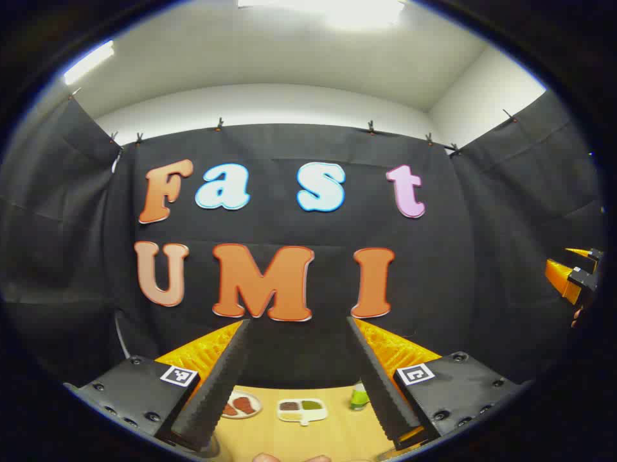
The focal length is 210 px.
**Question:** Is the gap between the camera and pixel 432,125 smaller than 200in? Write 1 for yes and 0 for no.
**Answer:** 1

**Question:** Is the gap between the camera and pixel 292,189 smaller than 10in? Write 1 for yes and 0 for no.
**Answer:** 0

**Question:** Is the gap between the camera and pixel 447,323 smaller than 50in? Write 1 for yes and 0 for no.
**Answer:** 1

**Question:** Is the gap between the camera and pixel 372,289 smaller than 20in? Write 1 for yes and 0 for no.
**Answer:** 0

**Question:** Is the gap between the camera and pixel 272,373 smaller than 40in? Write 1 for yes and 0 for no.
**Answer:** 1

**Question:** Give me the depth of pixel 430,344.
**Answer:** 65.7cm

